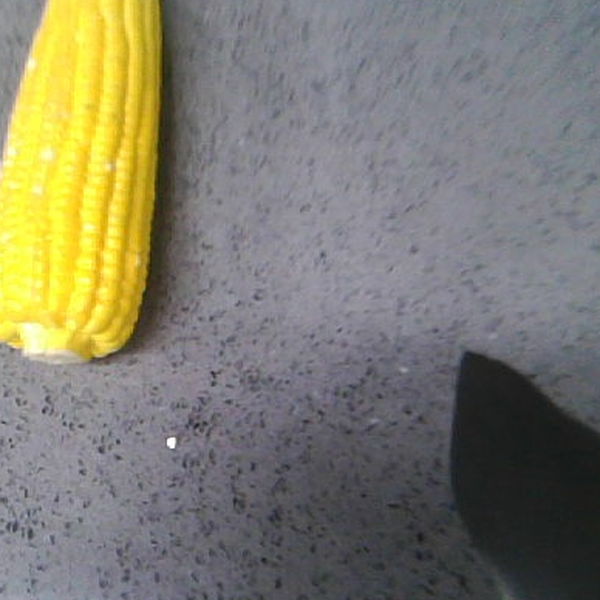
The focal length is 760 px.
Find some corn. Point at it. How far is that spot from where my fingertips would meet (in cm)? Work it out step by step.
Where the fingertips would meet: at (215, 441), depth ≈ 11.7 cm
Corn: at (65, 257), depth ≈ 22.0 cm
Forward = object depth − fingertip depth = 22.0 − 11.7 = 10.3 cm
Right of the fingertips ≈ -4.1 cm
Down from the fingertips ≈ -2.5 cm
Distance = √(forward² + right² + down²) = √(10.3² + (-4.1)² + (-2.5)²) = 11.4 cm
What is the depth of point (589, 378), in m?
0.24
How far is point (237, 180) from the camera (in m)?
0.28
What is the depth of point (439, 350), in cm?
24.4
